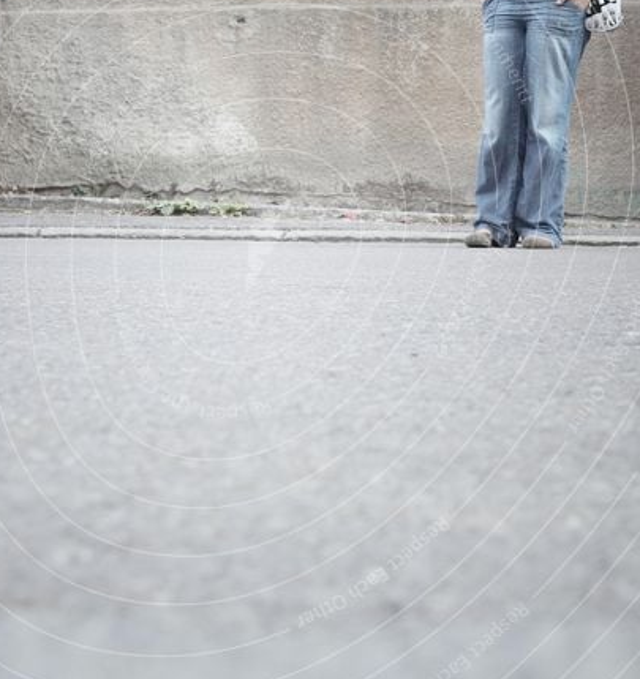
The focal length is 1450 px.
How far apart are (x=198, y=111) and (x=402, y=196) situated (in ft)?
3.89

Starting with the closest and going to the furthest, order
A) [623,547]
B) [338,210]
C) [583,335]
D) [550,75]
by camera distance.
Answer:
[623,547]
[583,335]
[550,75]
[338,210]

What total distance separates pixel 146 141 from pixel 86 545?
280 inches

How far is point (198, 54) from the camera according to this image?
7.72 m

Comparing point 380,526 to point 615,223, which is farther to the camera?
point 615,223

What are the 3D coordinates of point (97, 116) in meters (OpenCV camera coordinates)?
(-1.20, -1.21, 7.76)

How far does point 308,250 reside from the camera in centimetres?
384

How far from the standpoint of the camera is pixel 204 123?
7.69 metres

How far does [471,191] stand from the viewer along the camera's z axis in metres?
7.51

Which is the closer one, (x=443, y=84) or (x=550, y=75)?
(x=550, y=75)

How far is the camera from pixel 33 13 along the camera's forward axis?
7.83m

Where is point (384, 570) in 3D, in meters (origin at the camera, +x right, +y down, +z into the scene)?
(0.03, 0.11, 0.69)

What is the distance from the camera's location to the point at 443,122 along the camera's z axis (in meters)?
7.63

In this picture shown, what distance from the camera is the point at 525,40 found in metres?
4.36

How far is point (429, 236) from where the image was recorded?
15.0ft

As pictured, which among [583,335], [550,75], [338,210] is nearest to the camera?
[583,335]

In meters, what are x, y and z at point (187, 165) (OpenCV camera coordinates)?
(-0.71, -0.93, 7.70)

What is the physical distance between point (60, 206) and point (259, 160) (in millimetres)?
1329

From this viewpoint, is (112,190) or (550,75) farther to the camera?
(112,190)

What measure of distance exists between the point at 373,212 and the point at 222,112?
4.58 feet

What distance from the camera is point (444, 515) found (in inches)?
32.0

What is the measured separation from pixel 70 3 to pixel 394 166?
1984mm

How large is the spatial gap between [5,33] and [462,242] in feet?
14.7
